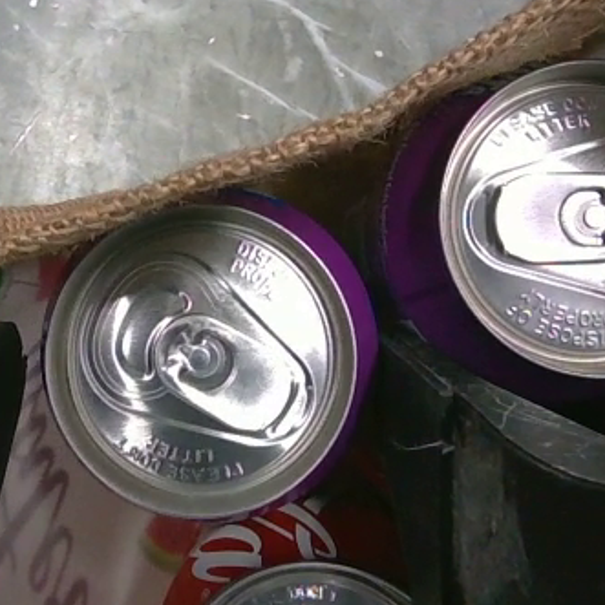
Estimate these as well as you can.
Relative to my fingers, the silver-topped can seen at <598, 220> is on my right.
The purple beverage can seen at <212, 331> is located 20 mm from the end effector's fingertips.
